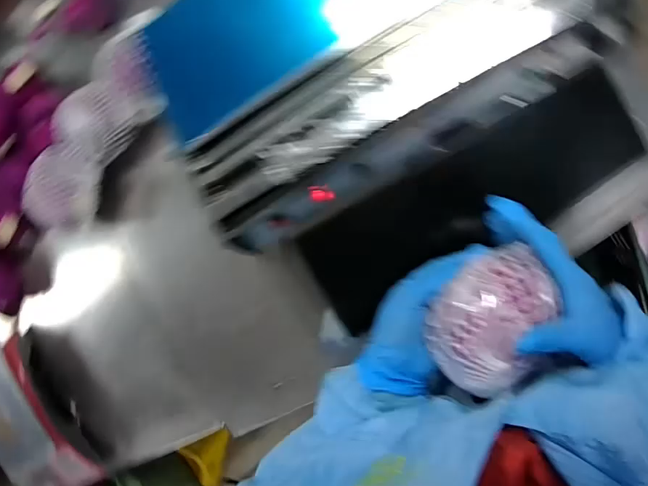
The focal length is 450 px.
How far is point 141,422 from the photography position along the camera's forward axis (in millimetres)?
718

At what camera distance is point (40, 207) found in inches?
23.15

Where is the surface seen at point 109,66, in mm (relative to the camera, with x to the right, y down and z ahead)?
(-296, -220, 515)

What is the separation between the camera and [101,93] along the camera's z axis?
528 mm

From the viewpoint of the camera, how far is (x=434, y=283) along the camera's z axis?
1.241ft

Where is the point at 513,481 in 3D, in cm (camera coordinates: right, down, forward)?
(9.4, 13.4, 20.1)

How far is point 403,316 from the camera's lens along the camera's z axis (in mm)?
375

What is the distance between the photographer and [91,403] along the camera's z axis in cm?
73.4

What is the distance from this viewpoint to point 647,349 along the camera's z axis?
27.0 cm

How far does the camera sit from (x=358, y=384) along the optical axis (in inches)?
14.61

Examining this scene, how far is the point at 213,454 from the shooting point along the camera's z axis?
50.93 inches

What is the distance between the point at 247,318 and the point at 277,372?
0.085 meters

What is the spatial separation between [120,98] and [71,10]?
33.4 centimetres

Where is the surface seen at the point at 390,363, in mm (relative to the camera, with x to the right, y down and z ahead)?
(52, 102, 363)
